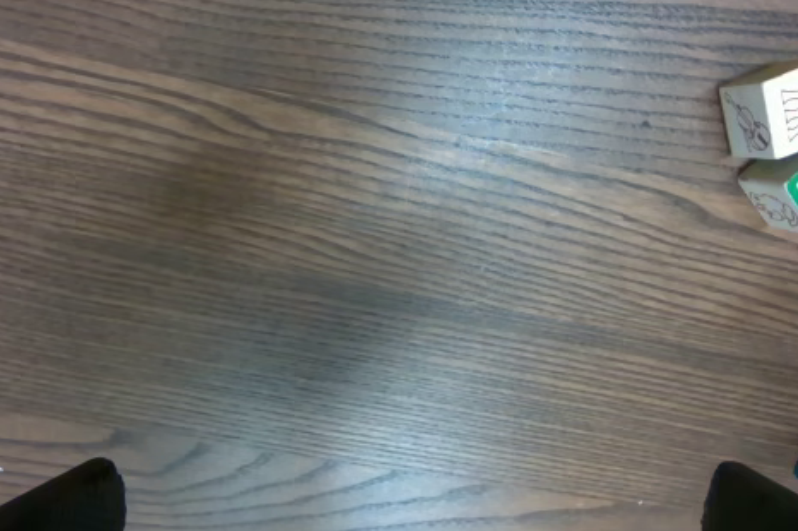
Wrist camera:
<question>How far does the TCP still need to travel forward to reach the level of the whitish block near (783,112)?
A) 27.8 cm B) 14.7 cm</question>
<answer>B) 14.7 cm</answer>
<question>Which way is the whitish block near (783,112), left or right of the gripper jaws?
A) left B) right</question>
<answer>B) right</answer>
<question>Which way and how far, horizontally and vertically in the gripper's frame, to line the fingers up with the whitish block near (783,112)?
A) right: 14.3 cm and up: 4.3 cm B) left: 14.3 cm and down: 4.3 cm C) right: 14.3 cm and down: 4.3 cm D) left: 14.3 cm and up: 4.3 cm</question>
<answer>A) right: 14.3 cm and up: 4.3 cm</answer>
